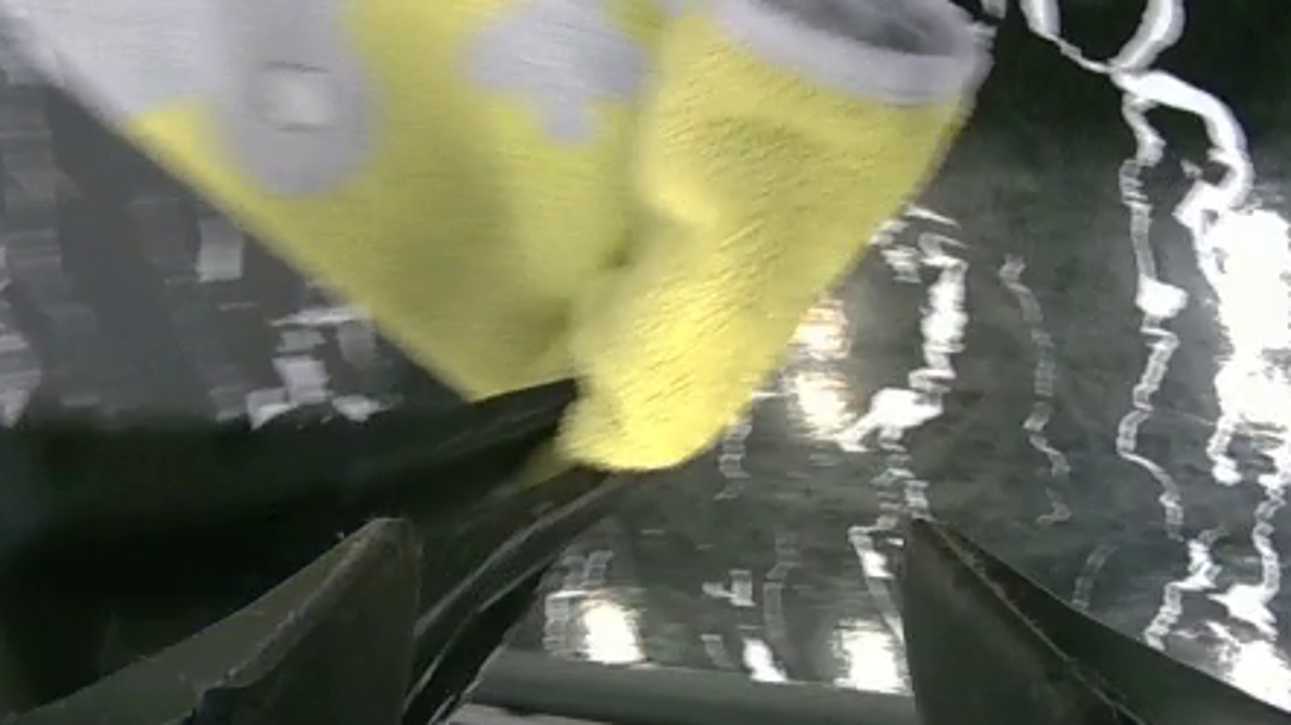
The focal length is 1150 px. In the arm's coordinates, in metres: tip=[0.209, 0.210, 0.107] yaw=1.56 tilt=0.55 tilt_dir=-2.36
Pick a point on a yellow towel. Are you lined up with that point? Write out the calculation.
Yellow towel: at (732, 246)
Going straight down, the gripper lands at: (861, 279)
Offset right in the image: about -0.011 m
Offset up in the image: about 0.022 m
Image right, in the arm's axes = (cos(yaw), sin(yaw)) = (cos(1.56), sin(1.56)) = (0.011, 1.000)
Image up, in the arm's axes = (-sin(yaw), cos(yaw)) = (-1.000, 0.011)
Move = offset right * image right + offset up * image up = -0.011 * (0.011, 1.000) + 0.022 * (-1.000, 0.011) = (-0.022, -0.011) m
Target = tip + move = (0.209, 0.210) + (-0.022, -0.011) = (0.187, 0.199) m
Length of the move = sqrt((-0.022)^2 + (-0.011)^2) = 0.025 m
Lined up (within 0.02 m)? 0.025 >= 0.02, so no
